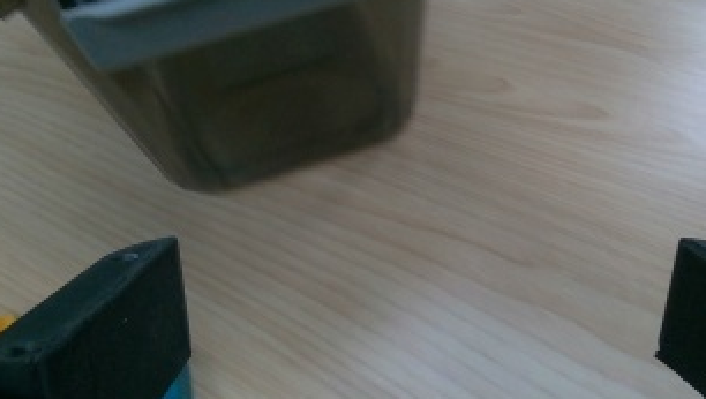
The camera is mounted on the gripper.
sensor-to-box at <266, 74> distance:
7.7 in
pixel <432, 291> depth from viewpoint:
7.6 in
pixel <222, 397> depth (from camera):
7.1 in
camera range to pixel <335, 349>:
7.3 in
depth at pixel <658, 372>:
6.5 in
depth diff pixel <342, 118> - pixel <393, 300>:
1.3 in
